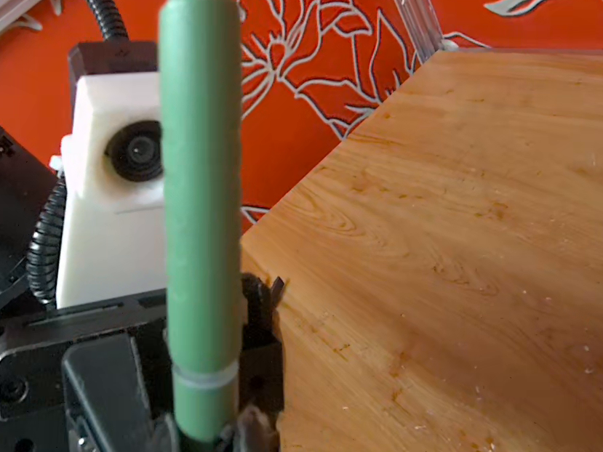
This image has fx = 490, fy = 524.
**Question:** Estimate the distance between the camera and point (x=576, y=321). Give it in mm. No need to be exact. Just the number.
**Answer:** 439

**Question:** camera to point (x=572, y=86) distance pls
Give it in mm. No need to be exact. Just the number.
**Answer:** 629

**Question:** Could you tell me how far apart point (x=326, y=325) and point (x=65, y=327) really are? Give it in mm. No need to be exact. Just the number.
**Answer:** 417

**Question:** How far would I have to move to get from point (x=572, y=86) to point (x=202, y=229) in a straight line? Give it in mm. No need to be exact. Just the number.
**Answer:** 661

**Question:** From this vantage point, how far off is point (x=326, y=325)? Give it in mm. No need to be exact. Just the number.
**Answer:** 548

